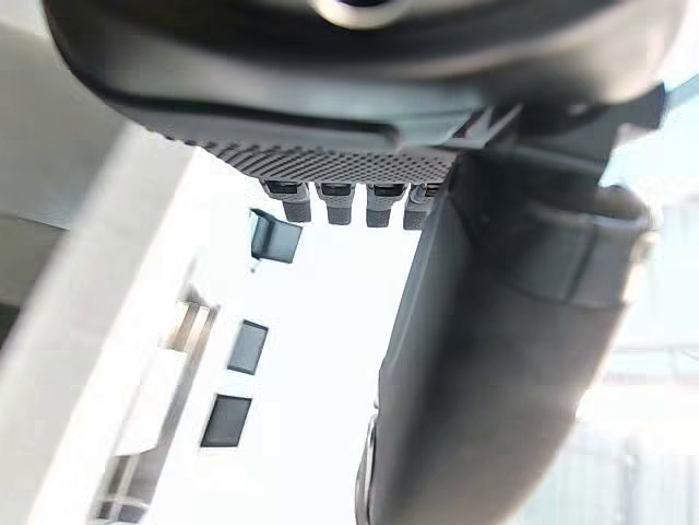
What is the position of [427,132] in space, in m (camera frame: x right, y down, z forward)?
(0.010, -0.023, 0.052)

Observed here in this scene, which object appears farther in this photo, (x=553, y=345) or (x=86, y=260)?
(x=86, y=260)

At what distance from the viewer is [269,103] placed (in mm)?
47

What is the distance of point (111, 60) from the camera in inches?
1.62

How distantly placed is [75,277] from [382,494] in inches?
9.96

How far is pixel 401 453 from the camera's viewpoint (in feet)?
0.20

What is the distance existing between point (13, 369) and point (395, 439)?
0.26 meters

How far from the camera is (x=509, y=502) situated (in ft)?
0.19

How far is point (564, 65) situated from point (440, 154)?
0.078ft

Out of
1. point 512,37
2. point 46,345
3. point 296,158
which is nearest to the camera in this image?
point 512,37

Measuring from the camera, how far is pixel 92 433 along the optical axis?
20.4 centimetres

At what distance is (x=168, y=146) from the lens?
261mm

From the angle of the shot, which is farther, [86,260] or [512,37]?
[86,260]

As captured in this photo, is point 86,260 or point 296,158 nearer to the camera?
point 296,158

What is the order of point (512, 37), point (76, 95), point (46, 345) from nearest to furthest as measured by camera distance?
point (512, 37) < point (46, 345) < point (76, 95)

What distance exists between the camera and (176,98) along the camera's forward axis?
0.05 metres

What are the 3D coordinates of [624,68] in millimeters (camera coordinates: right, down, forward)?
(32, -26, 40)

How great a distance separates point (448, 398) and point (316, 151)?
53 millimetres

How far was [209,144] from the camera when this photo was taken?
0.206ft

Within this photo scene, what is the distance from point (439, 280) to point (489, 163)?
0.02 metres

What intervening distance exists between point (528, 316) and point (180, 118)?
0.195 feet

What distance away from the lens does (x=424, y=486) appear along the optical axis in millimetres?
60

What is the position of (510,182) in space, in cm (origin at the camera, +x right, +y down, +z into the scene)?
(2.0, -1.3, 4.5)
